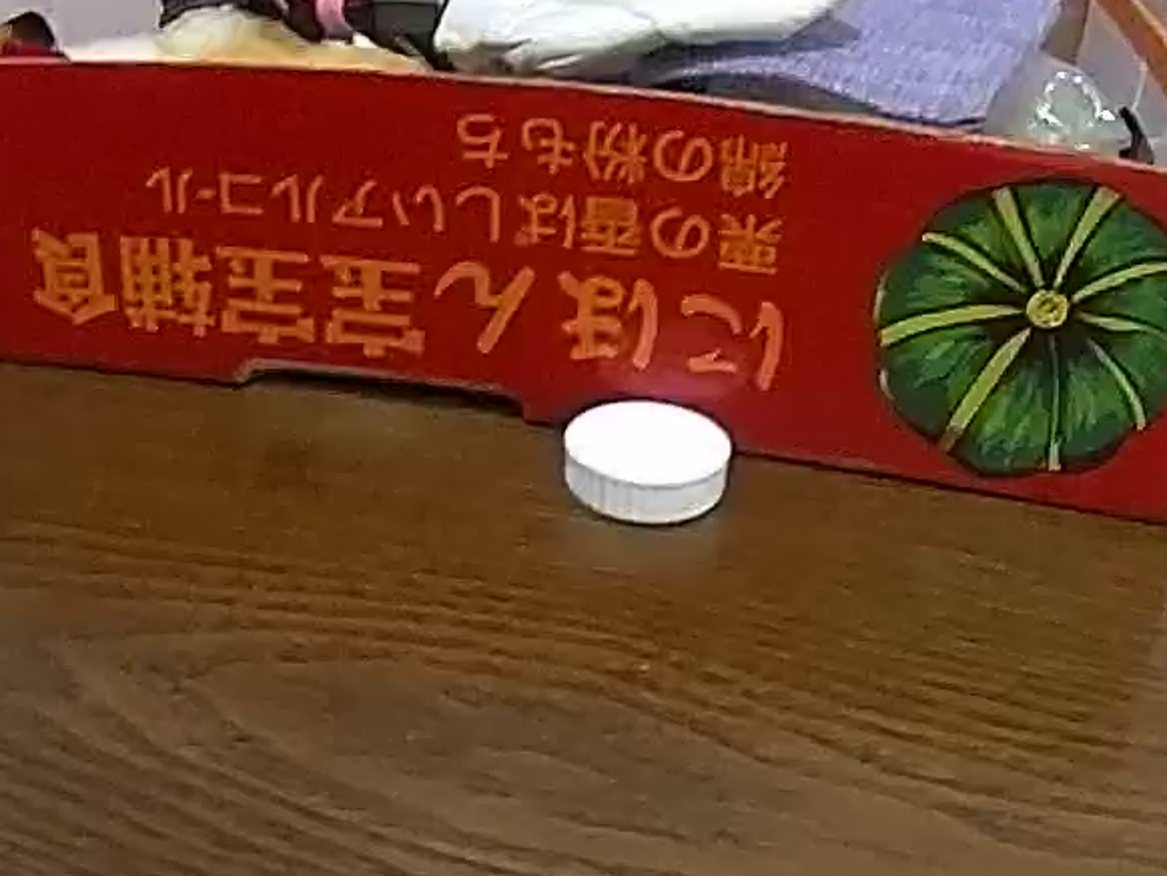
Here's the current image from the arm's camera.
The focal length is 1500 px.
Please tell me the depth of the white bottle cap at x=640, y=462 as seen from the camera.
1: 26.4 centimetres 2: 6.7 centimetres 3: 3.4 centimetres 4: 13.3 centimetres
1: 26.4 centimetres
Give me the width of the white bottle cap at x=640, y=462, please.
2.9 centimetres
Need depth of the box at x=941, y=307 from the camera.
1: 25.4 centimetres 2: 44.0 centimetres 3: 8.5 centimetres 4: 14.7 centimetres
1: 25.4 centimetres
